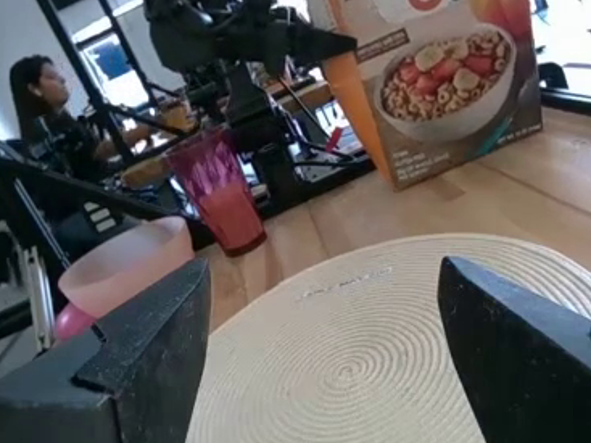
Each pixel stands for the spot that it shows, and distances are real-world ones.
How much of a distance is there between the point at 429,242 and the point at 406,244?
2.7 cm

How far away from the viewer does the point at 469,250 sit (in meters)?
0.46

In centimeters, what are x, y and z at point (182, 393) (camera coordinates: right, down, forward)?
(-1.8, 2.7, 8.4)

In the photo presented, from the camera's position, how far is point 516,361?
0.08m

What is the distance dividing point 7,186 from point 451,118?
562 millimetres

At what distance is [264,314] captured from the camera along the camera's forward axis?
0.52 m

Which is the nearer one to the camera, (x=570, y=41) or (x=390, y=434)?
(x=390, y=434)

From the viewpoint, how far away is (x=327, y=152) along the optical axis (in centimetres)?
82.0

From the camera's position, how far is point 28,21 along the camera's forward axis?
11.762 feet

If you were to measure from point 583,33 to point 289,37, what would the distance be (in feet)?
14.83

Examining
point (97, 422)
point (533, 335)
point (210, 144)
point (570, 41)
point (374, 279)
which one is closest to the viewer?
point (97, 422)

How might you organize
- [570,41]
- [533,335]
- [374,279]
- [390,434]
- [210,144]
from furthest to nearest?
[570,41] → [210,144] → [374,279] → [390,434] → [533,335]

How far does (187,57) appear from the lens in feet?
1.74

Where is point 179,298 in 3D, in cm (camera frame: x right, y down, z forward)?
(-1.9, 1.2, 8.4)

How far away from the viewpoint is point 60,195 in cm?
72.1

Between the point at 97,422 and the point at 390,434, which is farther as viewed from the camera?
the point at 390,434

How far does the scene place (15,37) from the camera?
3.60m

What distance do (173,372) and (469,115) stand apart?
59.4 centimetres

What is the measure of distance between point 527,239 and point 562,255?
0.04 meters

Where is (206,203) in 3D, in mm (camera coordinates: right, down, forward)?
(-116, -24, 679)

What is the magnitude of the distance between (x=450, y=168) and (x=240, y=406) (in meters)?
0.38

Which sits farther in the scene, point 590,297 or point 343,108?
point 343,108

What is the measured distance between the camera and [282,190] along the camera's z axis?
77.2 centimetres
